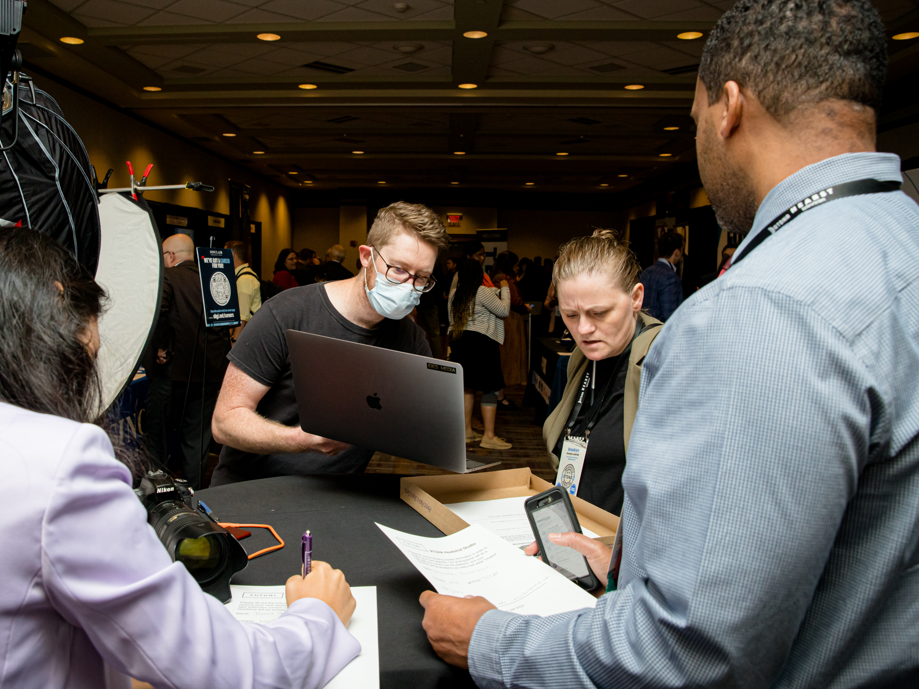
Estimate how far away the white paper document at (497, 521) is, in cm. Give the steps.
Edge pixels: (446, 504), (527, 497)
Physical size ≈ 18.0 cm
Size in pixels = √((527 - 446)² + (504 - 497)²) = 81 px
Focal length ≈ 660 px
Depth = focal length × physical size / size in pixels = 660 × 18.0 / 81 = 146.7 cm
